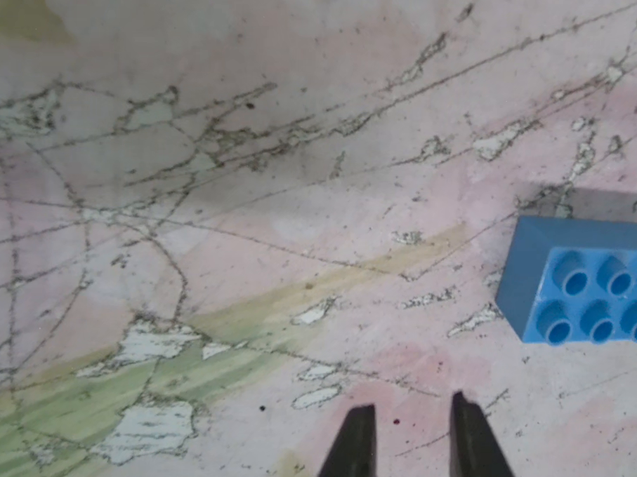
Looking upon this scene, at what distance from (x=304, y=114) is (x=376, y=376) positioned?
86 millimetres

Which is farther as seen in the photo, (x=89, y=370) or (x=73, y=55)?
(x=89, y=370)

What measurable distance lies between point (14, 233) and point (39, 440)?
0.060m

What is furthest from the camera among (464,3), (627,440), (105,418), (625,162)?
(627,440)

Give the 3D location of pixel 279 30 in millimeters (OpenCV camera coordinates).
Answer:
(-9, -46, 109)

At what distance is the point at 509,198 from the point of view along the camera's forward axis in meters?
0.136

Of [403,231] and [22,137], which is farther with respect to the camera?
[403,231]

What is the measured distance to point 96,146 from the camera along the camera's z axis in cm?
11.8

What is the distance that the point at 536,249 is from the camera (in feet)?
0.424

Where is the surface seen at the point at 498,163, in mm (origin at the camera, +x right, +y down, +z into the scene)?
(53, -21, 130)

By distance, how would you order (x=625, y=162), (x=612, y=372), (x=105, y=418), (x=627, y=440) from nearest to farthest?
1. (x=625, y=162)
2. (x=105, y=418)
3. (x=612, y=372)
4. (x=627, y=440)

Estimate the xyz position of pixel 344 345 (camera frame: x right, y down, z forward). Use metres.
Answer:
(0.010, 0.030, 0.154)

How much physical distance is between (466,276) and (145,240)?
3.60 inches

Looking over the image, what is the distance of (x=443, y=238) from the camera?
0.140 m

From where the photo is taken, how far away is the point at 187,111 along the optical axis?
0.116m

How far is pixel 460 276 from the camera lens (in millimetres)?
147

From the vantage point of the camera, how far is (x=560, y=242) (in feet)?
0.412

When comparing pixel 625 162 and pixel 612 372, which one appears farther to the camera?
pixel 612 372

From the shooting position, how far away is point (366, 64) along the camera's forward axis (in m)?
0.114

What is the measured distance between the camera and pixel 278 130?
0.120m

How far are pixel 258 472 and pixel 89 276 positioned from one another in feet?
0.274

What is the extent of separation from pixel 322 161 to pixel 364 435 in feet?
0.207

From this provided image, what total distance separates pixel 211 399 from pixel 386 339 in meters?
0.054
